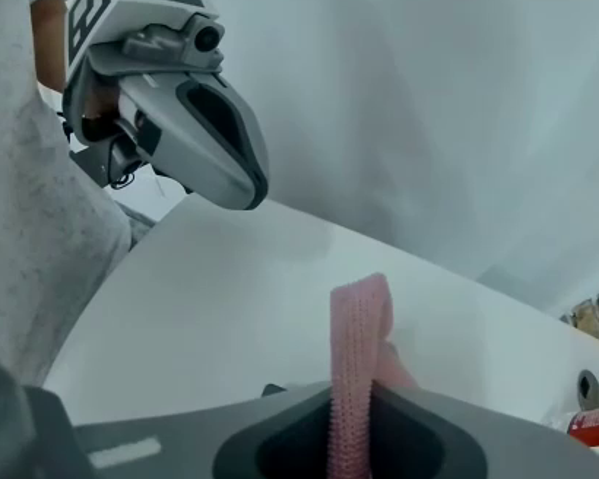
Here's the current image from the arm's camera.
[request] depth check: pixel <358, 219> vs pixel <345, 279>, which is farther
Answer in JSON.
[reply] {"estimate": "pixel <358, 219>"}
[request] depth check: pixel <360, 397> vs pixel <276, 265>, which is farther
Answer in JSON.
[reply] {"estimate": "pixel <276, 265>"}
[request] depth check: pixel <285, 297> vs pixel <370, 171>, which is farther
Answer in JSON.
[reply] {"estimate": "pixel <370, 171>"}
[request] Estimate the real-world distance between pixel <276, 265> and pixel <370, 171>. (in inches) Answer in JSON.
[reply] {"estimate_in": 9.2}
